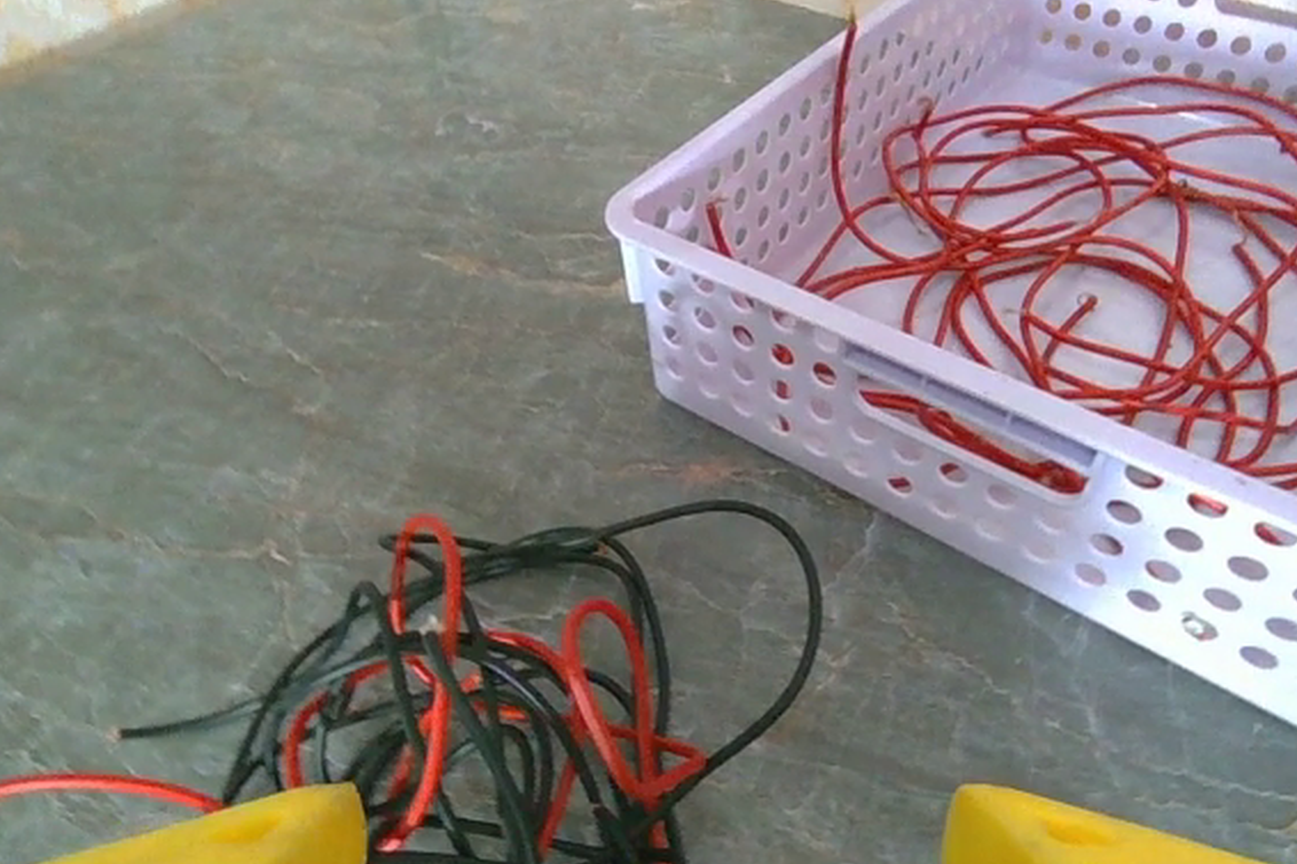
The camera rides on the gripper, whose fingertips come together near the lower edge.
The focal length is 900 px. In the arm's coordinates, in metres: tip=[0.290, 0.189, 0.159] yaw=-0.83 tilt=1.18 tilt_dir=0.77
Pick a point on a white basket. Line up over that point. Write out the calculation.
White basket: at (1272, 619)
Where the gripper would land: below the picture
Offset right in the picture ≈ 0.146 m
Offset up in the picture ≈ 0.086 m
Picture right, in the arm's axes = (cos(yaw), sin(yaw)) = (cos(-0.83), sin(-0.83)) = (0.675, -0.738)
Picture up, in the arm's axes = (-sin(yaw), cos(yaw)) = (0.738, 0.675)
Move = offset right × picture right + offset up × picture up = 0.146 × (0.675, -0.738) + 0.086 × (0.738, 0.675) = (0.162, -0.050) m
Target = tip + move = (0.290, 0.189) + (0.162, -0.050) = (0.452, 0.139) m
Length of the move = √(0.162² + (-0.050)²) = 0.170 m
Lined up to begin with (within 0.02 m)? 0.170 ≥ 0.02, so no
